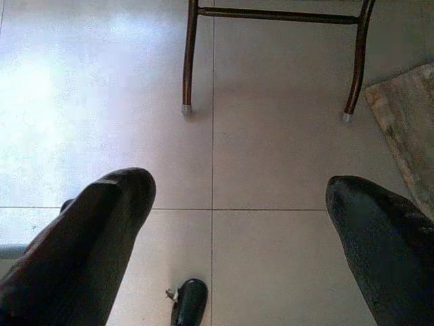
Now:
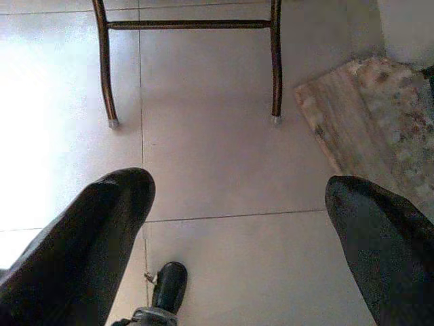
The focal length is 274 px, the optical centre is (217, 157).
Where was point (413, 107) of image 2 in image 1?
out of view
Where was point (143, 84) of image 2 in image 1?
[216, 73]
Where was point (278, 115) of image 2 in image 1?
[351, 112]
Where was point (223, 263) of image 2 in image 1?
[288, 256]
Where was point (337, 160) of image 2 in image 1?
[407, 162]
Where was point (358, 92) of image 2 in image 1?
[430, 95]
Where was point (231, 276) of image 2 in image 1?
[296, 270]
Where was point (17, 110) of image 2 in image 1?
[92, 90]
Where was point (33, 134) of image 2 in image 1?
[106, 114]
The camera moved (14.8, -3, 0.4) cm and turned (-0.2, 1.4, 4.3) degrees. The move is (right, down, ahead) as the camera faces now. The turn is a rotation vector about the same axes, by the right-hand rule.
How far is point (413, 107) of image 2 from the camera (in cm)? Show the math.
In image 1: out of view, so can't triangulate
Depth ≈ 65.8 cm
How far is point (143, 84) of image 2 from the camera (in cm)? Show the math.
In image 1: (216, 73)
Lens distortion: small
With the camera's turn undone = (216, 73) rotated by (0.2, -1.4, -4.3) degrees = (203, 72)
Shift in x = 203 − 143 = 60 px
Pixels from centre = 203 − 217 = -14 px
Depth = (focal length × move right − pixels from centre × move ahead) / shift = (274 × 14.8 − (-14) × 0.4) / 60 = (4055.2 − (-5.6)) / 60 = 4060.8 / 60 = 67.7 cm
